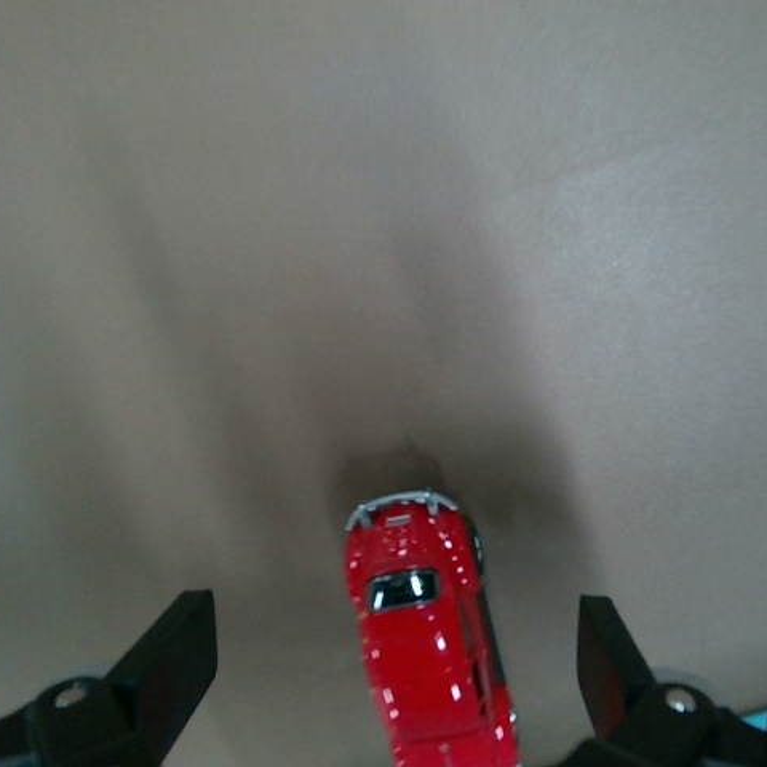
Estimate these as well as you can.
Give the along-axis distance from the fingertip plane to the toy at x=430, y=655. Use a full sentence.
Measured along the approach axis, the fingertips are short of the toy at x=430, y=655 by 0.019 m.
Lateral offset, tool tip to the toy at x=430, y=655? Use a full sentence.
Laterally, the toy at x=430, y=655 lies away from the gripper tips by 0.007 m to the right.
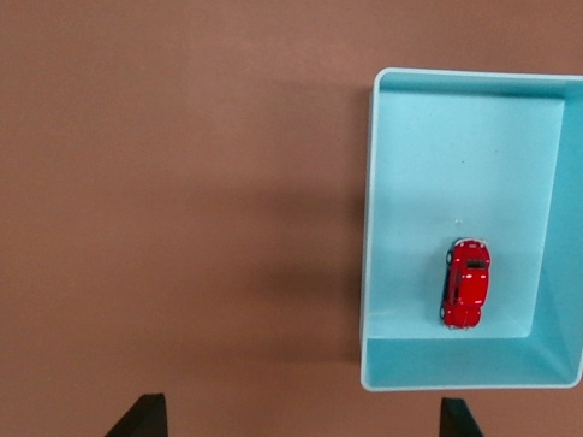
Give the along-axis distance from the fingertip plane to the toy at x=468, y=277. Use a full sentence.
Measured along the approach axis, the fingertips are short of the toy at x=468, y=277 by 0.362 m.
Lateral offset, tool tip to the toy at x=468, y=277? Use a full sentence.
Laterally, the toy at x=468, y=277 lies away from the gripper tips by 0.161 m to the right.
